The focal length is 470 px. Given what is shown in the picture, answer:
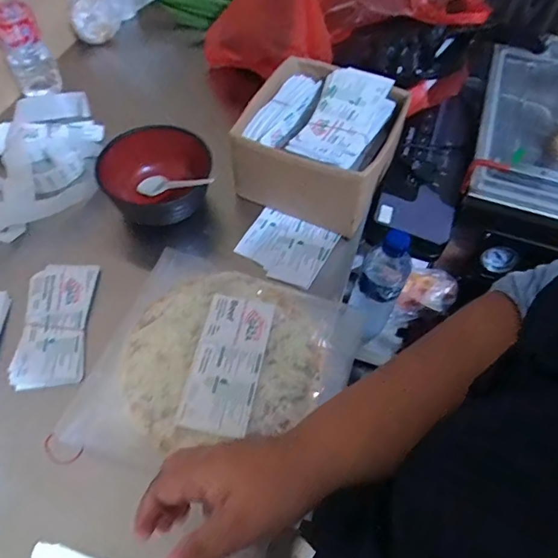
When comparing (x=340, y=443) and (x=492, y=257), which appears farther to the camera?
(x=492, y=257)

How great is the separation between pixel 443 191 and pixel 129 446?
532mm

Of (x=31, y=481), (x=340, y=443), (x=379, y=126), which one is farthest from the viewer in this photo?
(x=379, y=126)

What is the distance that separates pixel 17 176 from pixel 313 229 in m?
0.39

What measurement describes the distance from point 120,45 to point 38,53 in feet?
0.62

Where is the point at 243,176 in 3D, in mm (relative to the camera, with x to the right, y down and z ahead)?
(-47, -136, 621)

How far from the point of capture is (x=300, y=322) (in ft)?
1.66

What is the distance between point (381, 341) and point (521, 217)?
0.30 m

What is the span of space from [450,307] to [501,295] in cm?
38.0

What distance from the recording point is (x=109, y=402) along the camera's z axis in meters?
0.47

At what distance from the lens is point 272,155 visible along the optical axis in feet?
1.84

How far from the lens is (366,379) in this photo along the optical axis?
34.7 centimetres

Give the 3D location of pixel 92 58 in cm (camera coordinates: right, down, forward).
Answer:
(-34.6, -40.8, 87.1)

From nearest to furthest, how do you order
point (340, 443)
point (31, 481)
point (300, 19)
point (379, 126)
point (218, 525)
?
1. point (218, 525)
2. point (340, 443)
3. point (31, 481)
4. point (379, 126)
5. point (300, 19)

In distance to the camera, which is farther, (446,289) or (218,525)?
(446,289)

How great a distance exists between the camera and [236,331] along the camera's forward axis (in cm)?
48.2

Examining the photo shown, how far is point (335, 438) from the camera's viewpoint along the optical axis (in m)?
0.31

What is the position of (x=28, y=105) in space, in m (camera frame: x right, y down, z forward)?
(-0.377, -0.261, 0.709)

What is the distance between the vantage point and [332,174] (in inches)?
21.62

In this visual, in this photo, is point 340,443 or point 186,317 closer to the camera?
point 340,443

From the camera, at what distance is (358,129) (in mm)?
587

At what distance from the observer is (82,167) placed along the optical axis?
2.185ft

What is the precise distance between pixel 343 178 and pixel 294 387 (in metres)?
0.25
